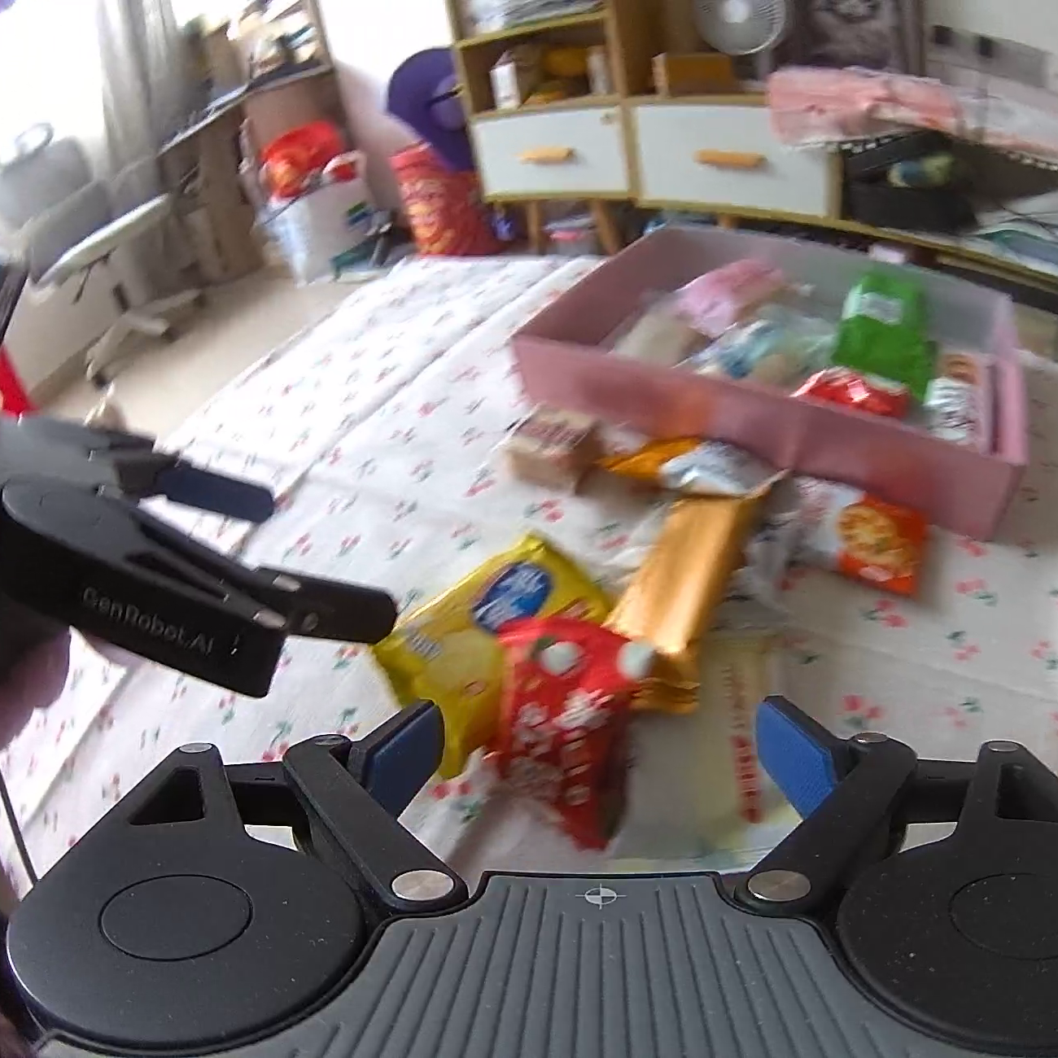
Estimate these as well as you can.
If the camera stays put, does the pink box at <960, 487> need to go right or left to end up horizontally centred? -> left
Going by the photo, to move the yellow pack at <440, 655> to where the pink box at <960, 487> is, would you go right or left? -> right
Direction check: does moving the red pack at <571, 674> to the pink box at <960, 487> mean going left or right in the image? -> right
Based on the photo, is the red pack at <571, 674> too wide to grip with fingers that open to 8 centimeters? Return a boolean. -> false
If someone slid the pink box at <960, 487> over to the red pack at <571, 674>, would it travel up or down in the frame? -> down
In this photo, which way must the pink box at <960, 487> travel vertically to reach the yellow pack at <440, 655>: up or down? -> down
